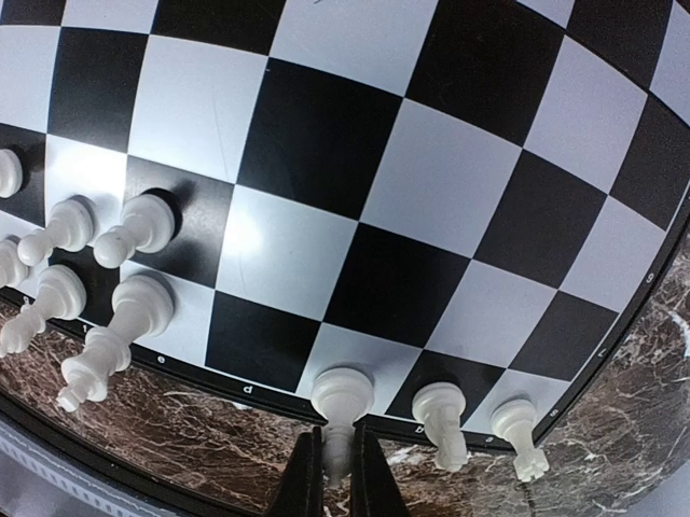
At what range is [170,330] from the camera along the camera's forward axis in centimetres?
10.8

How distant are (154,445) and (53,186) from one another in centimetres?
14.7

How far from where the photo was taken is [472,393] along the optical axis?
0.114 meters

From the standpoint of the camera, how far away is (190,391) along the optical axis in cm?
14.4

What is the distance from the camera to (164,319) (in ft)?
0.325

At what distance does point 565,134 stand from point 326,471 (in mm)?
104

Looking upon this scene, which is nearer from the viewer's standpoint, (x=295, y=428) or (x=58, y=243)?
(x=58, y=243)

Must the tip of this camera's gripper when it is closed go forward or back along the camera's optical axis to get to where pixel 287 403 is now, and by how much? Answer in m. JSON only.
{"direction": "forward", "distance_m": 0.026}

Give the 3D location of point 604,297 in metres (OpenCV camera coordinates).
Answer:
(0.086, 0.012, 0.096)

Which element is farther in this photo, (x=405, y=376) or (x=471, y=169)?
(x=405, y=376)

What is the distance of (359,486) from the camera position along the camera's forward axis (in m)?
0.070

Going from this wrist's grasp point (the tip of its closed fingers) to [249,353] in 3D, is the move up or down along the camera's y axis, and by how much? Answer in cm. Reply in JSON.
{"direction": "up", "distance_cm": 2.3}

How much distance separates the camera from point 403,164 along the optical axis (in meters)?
0.083

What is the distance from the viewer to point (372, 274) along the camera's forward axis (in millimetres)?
96

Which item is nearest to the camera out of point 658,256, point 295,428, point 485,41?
point 485,41

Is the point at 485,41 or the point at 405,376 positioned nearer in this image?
the point at 485,41

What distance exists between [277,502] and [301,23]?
10.0cm

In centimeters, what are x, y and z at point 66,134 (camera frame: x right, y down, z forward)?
(-7.6, -3.5, 8.1)

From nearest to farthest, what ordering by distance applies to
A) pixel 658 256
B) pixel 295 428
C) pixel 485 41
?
pixel 485 41, pixel 658 256, pixel 295 428

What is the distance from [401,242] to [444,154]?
0.080 ft

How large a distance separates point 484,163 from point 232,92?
6.1 centimetres

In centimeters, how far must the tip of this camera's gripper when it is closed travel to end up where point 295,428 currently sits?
6.3

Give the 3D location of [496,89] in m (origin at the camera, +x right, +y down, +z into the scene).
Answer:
(0.037, -0.039, 0.073)

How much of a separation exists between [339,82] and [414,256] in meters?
0.047

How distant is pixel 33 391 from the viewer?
0.530ft

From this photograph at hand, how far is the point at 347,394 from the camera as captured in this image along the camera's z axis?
0.346 ft

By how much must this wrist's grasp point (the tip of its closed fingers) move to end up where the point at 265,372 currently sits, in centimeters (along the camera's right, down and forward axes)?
(-2.2, -1.6, 1.9)
